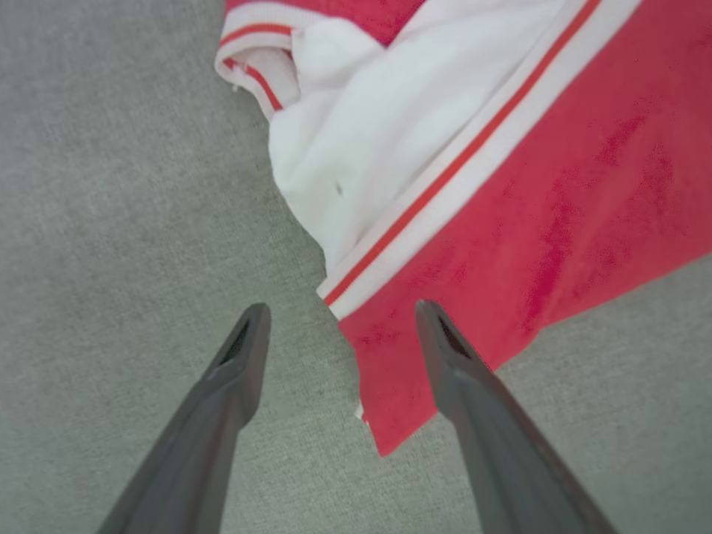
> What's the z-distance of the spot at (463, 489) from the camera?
Approx. 18 cm
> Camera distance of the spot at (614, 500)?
Approx. 18 cm
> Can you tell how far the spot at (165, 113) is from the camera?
Approx. 15 cm
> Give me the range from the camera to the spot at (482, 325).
Approx. 15 cm
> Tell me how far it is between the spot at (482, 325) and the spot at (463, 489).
Approx. 9 cm
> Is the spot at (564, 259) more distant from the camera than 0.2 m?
No
